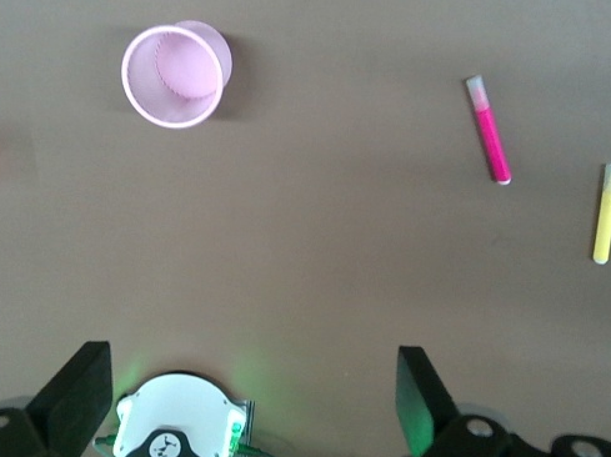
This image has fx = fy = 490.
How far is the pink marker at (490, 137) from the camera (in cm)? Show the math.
True span ≈ 13.0 cm
Edge pixels: (472, 76), (504, 184)
Span in the image = √((504 - 472)² + (184 - 76)²) = 113 px
Depth = focal length × true span / span in the image = 490 × 13.0 / 113 = 56.4 cm
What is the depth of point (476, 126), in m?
0.537
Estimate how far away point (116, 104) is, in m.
0.534
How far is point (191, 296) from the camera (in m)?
0.634
